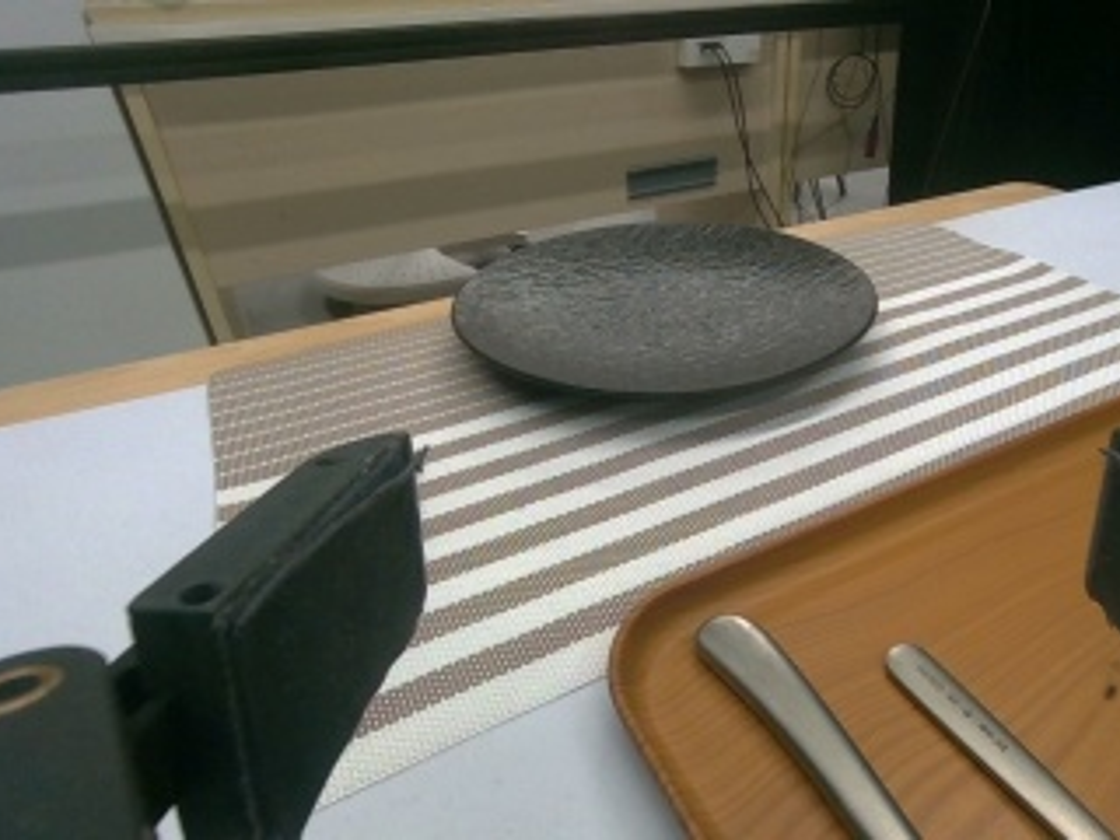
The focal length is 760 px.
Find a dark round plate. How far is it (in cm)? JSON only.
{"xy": [638, 309], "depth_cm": 39.1}
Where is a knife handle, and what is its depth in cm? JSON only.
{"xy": [747, 656], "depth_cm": 19.9}
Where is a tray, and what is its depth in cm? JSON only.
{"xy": [943, 568], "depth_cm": 23.4}
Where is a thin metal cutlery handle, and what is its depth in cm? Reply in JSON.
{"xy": [943, 694], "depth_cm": 19.2}
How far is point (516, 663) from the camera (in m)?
0.210
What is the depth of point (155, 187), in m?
1.145
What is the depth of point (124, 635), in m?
0.221
